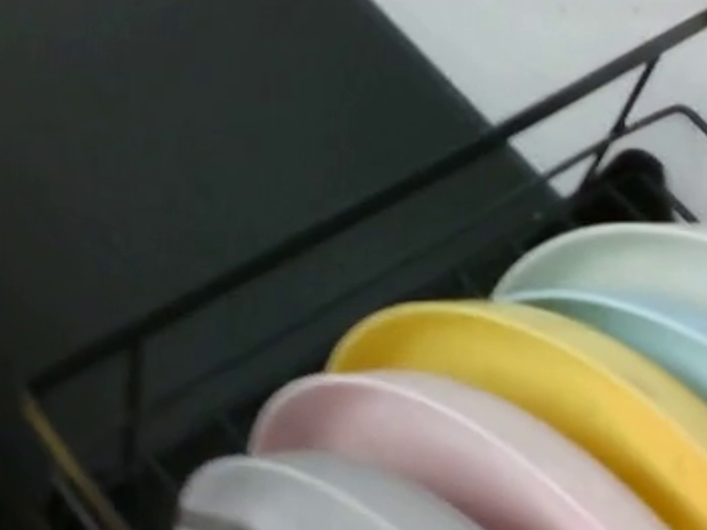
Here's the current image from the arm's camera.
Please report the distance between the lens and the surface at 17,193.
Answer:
The surface at 17,193 lies at roughly 0.505 meters from the camera.
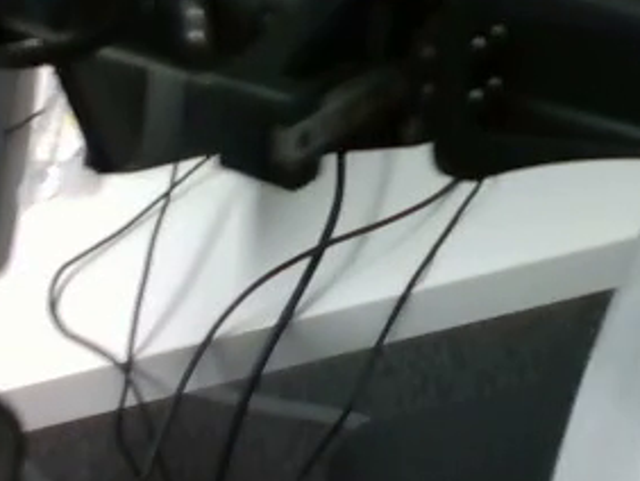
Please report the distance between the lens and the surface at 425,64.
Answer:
The surface at 425,64 lies at roughly 0.274 meters from the camera.
